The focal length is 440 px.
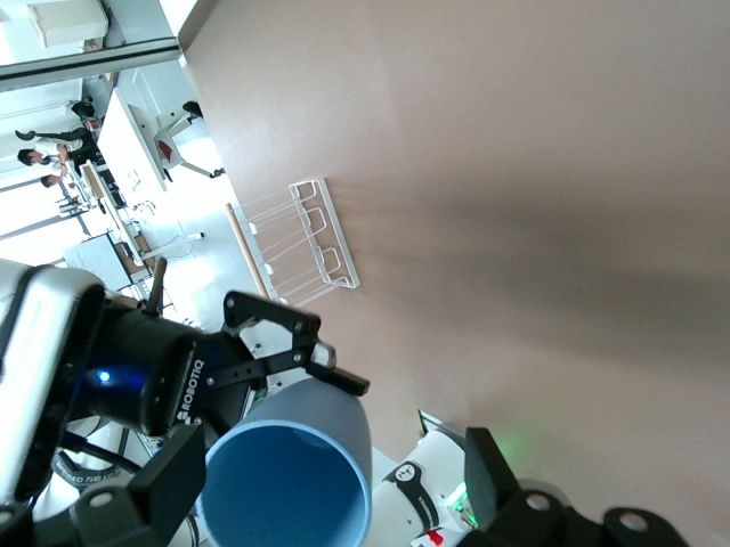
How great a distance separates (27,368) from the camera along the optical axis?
20.1 cm

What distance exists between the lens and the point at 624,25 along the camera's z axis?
1.135 feet

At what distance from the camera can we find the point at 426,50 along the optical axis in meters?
0.509

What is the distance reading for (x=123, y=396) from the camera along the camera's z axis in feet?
0.774

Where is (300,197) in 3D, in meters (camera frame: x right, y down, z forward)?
(-0.140, -0.162, 0.920)

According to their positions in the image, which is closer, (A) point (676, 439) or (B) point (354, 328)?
(A) point (676, 439)

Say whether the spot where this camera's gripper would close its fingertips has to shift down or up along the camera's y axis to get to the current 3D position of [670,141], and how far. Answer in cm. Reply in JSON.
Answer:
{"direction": "up", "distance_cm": 16.8}

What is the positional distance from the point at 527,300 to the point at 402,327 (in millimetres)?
321

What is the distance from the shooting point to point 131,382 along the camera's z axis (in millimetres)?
236

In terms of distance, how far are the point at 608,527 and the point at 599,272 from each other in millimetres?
414

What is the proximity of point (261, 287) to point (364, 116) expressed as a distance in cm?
37.7

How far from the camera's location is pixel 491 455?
0.127 meters

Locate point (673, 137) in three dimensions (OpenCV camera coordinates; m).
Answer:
(0.246, -0.111, 0.352)

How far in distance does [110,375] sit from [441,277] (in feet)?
1.662

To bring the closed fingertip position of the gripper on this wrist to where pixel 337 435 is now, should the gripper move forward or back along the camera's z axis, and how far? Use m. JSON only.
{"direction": "forward", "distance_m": 0.051}

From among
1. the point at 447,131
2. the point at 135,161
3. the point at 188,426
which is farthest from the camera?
the point at 135,161

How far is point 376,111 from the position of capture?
62.4cm

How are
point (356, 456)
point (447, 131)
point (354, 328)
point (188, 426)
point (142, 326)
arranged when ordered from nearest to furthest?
1. point (188, 426)
2. point (356, 456)
3. point (142, 326)
4. point (447, 131)
5. point (354, 328)

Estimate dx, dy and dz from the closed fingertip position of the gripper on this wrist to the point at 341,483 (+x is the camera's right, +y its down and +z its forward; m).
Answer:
(-0.005, 0.064, 0.097)

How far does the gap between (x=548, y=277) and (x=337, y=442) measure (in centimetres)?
38.5

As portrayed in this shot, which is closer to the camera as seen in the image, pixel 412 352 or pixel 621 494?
pixel 621 494

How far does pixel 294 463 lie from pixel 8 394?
0.151m

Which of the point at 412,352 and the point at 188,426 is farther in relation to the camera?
the point at 412,352

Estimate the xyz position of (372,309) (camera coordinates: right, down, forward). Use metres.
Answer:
(0.009, 0.069, 0.898)

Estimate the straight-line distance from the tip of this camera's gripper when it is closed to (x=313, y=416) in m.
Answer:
0.063

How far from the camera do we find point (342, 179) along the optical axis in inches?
30.51

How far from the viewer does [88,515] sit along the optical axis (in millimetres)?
99
